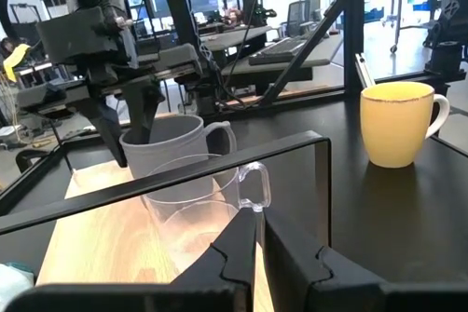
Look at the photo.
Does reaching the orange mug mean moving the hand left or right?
right
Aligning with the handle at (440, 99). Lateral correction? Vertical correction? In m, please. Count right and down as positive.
[0.276, -0.008]
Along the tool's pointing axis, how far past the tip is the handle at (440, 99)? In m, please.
0.324
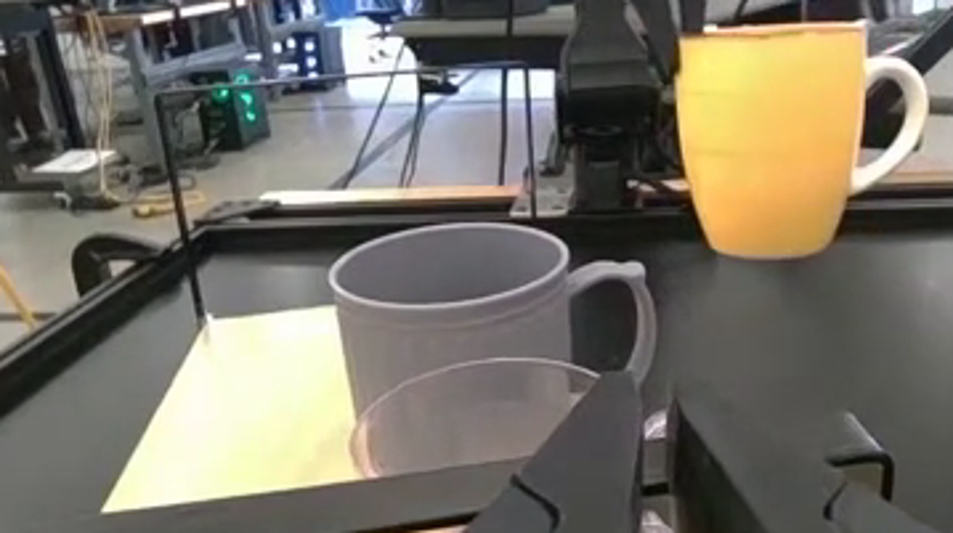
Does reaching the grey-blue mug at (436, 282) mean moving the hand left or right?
left
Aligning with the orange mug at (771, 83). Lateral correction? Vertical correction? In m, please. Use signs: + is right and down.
[0.071, -0.006]
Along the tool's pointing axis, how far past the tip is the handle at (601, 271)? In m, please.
0.215
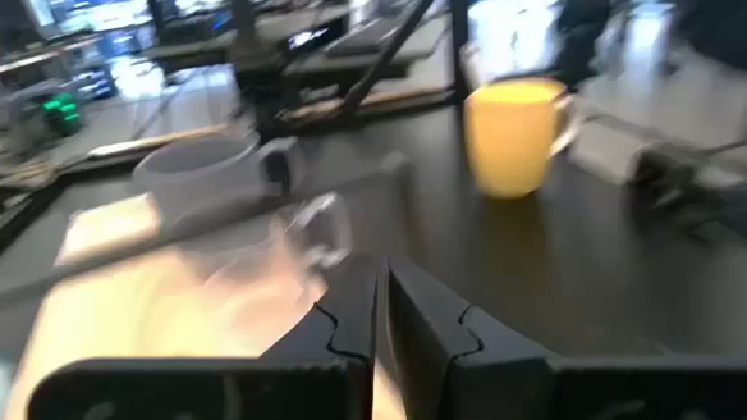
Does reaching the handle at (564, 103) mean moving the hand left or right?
right
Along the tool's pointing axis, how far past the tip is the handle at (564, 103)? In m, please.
0.349
